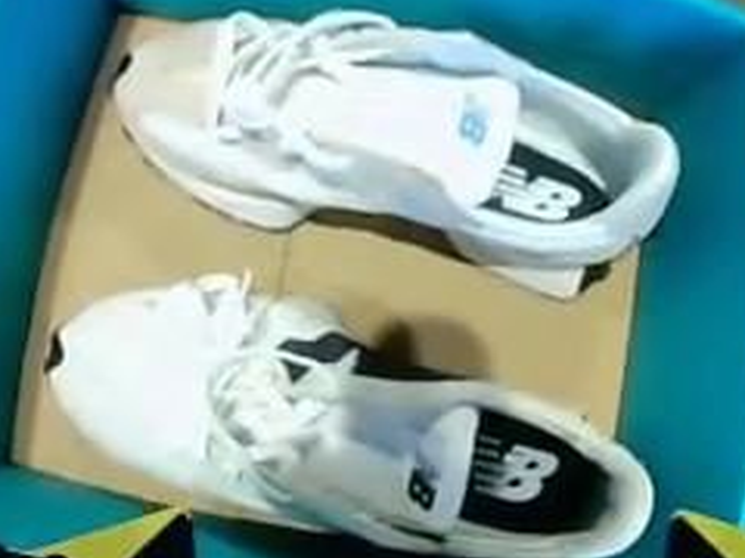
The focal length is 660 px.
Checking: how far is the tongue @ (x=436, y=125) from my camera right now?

11.0 inches

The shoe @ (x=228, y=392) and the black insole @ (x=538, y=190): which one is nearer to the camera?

the shoe

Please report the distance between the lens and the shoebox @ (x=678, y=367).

12.7 inches

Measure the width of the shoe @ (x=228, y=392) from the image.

3.0 inches

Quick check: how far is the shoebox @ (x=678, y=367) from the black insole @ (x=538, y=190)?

4.7 inches

